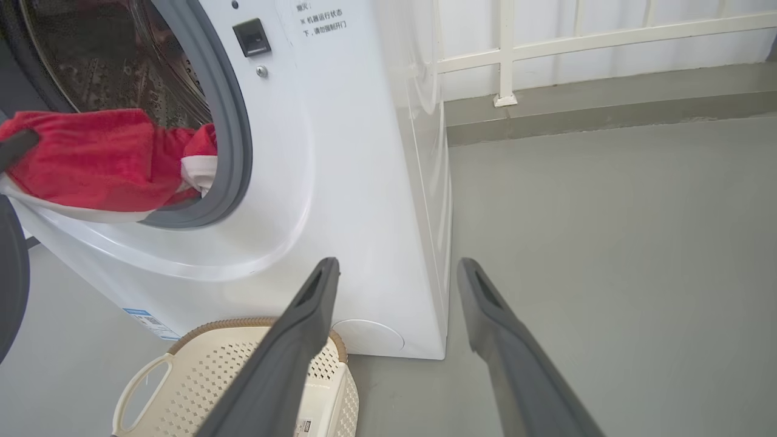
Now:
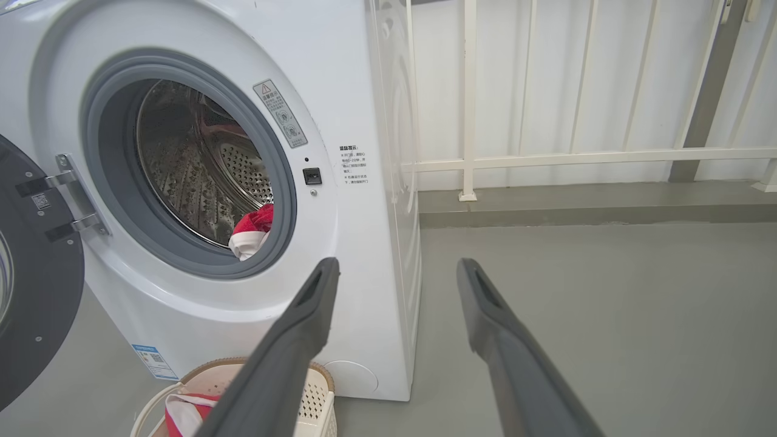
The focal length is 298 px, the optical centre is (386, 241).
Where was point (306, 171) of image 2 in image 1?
[240, 30]
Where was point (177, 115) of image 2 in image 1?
[113, 19]
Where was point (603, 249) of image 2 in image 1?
[686, 153]
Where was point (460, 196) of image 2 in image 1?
[496, 101]
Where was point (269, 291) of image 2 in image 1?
[247, 239]
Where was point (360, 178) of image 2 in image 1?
[331, 18]
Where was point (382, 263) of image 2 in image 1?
[392, 185]
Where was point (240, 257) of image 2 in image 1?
[201, 192]
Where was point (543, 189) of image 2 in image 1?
[602, 82]
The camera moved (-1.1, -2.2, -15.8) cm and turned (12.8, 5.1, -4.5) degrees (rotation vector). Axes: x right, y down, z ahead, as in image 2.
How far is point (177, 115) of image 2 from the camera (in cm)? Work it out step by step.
In image 1: (113, 19)
Lens distortion: too large to triangulate
Depth ~ 70.2 cm
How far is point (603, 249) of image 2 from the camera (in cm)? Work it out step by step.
In image 1: (686, 153)
Lens distortion: too large to triangulate
Depth ~ 99.4 cm
